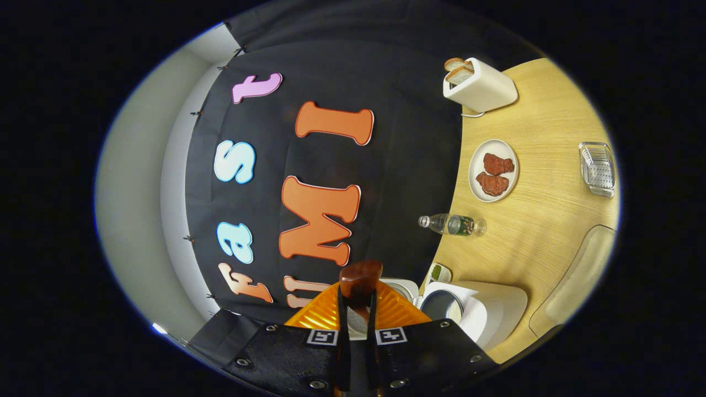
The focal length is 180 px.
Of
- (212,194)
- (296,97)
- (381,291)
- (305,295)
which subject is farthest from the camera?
(305,295)

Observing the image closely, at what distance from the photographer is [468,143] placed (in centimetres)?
56.2

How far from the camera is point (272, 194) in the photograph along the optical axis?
0.648 m

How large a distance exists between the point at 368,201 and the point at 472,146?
0.487m

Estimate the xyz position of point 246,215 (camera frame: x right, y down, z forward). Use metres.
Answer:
(-0.466, 0.066, 0.662)

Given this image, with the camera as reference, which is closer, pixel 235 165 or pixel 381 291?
pixel 381 291

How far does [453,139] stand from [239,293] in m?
1.459

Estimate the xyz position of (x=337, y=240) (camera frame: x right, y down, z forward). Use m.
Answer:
(-0.065, 0.171, 0.688)

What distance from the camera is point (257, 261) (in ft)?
2.307

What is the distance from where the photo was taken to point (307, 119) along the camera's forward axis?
1.951ft

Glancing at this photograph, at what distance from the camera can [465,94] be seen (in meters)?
0.340

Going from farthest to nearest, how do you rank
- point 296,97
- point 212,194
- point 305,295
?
point 305,295 → point 212,194 → point 296,97

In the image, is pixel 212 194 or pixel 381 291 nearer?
pixel 381 291

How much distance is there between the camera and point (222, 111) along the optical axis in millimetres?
566

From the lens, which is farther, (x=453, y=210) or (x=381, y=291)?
(x=453, y=210)

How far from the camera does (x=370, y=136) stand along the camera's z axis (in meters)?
0.619

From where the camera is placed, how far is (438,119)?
602 mm

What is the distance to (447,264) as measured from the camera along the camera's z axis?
616mm

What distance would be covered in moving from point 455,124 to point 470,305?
75.7 cm

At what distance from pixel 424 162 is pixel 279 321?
4.254ft

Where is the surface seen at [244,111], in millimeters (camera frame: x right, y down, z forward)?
(-491, -466, 573)

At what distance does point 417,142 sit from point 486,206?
0.376m

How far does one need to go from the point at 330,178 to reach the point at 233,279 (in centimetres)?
85.0
